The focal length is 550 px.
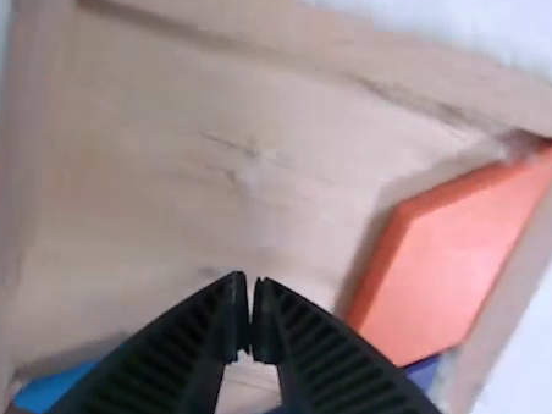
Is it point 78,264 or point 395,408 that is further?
point 78,264

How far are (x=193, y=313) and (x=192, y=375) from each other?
16mm

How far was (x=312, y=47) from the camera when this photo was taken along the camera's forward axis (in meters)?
0.10

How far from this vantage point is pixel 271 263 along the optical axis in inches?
4.72

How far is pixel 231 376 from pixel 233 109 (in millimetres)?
64

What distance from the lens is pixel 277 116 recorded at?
0.358 ft

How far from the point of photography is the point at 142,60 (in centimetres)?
10.6

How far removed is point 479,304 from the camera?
0.378 ft

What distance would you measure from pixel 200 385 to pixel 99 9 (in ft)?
0.23

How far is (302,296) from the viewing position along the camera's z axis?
0.11 m

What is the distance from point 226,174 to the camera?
0.372ft

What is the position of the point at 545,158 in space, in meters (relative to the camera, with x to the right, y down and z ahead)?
(0.051, -0.009, 0.104)

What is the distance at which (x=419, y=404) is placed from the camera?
0.280ft

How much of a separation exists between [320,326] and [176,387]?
0.096ft

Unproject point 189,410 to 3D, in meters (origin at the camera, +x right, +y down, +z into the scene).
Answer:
(-0.014, 0.033, 0.089)

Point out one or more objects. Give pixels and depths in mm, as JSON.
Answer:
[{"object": "orange parallelogram", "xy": [458, 254], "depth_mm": 111}]

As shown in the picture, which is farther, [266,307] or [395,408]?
[266,307]
